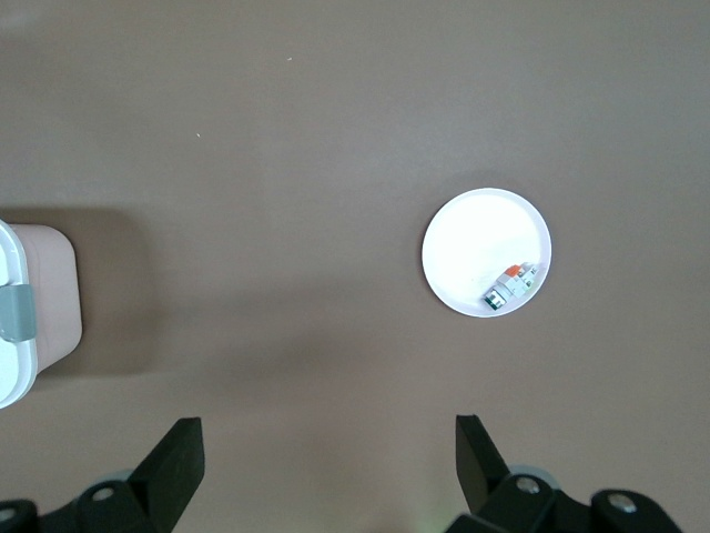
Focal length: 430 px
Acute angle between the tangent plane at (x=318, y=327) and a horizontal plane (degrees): 0°
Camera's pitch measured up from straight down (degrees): 7°
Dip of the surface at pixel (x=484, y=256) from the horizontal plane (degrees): 1°
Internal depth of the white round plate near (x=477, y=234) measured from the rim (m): 0.010 meters
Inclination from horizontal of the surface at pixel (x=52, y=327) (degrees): 78°
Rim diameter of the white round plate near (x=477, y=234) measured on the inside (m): 0.166 meters
